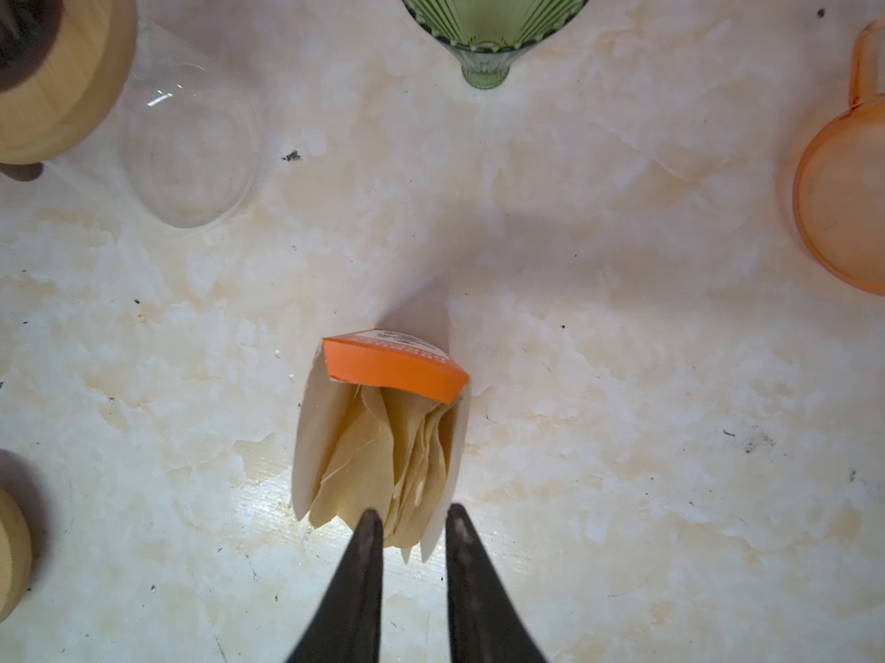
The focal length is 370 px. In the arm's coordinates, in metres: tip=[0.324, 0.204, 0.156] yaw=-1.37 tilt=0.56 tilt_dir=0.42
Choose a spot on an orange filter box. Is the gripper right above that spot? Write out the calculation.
Orange filter box: pixel (376, 357)
Where the gripper would land: (423, 466)
Error right in the picture ≈ -0.014 m
Error up in the picture ≈ 0.040 m
Picture right, in the arm's axes = (cos(yaw), sin(yaw)) = (cos(-1.37), sin(-1.37)) = (0.199, -0.980)
Picture up, in the arm's axes = (-sin(yaw), cos(yaw)) = (0.980, 0.199)
Move = error right * picture right + error up * picture up = -0.014 * (0.199, -0.980) + 0.040 * (0.980, 0.199) = (0.036, 0.022) m
Goal = tip + move = (0.324, 0.204) + (0.036, 0.022) = (0.360, 0.226) m
Length of the move = sqrt(0.036^2 + 0.022^2) = 0.042 m
Lined up (within 0.02 m)? 0.042 >= 0.02, so no
